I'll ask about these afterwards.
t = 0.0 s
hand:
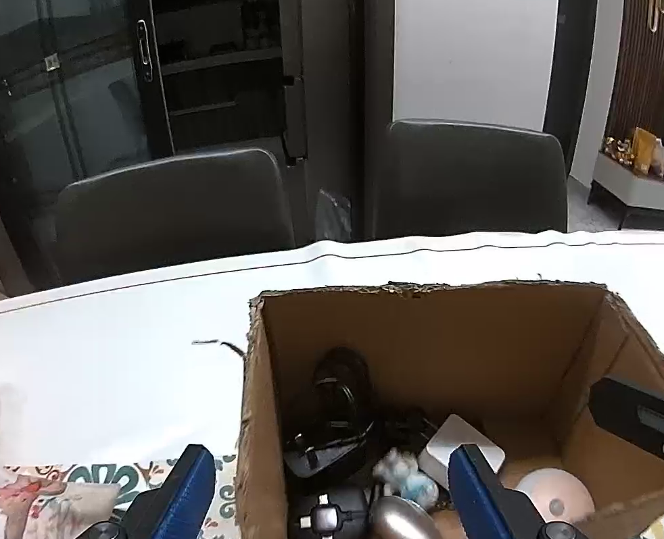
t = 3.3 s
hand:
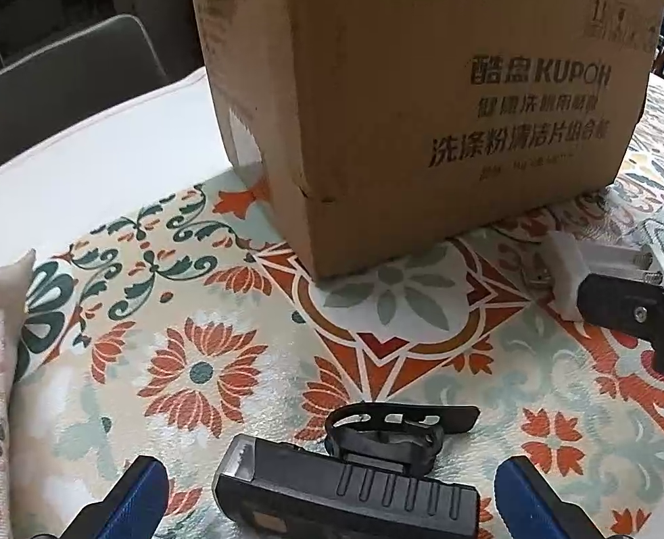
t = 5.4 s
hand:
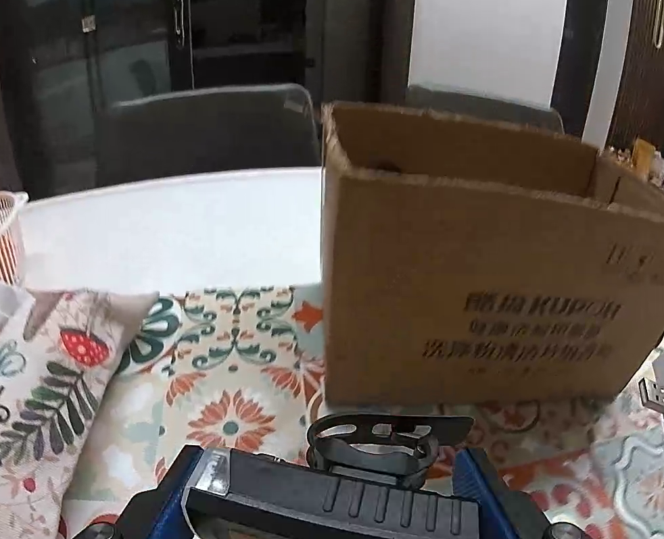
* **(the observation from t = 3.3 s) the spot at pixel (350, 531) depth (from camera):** 0.087 m
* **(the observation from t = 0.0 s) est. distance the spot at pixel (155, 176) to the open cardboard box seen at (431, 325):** 0.480 m
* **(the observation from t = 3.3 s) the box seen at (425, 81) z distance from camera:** 0.132 m
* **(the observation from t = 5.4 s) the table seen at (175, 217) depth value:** 0.468 m
